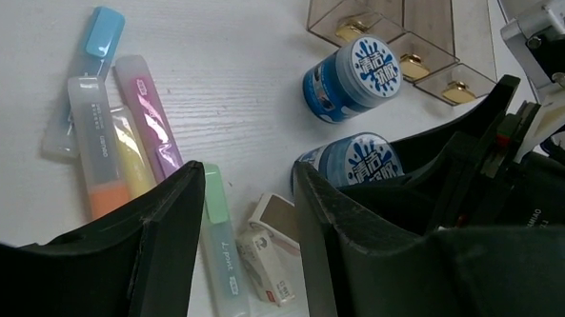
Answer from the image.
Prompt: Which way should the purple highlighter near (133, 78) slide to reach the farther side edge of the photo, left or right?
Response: right

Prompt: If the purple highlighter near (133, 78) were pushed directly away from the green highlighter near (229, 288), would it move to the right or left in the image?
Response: left

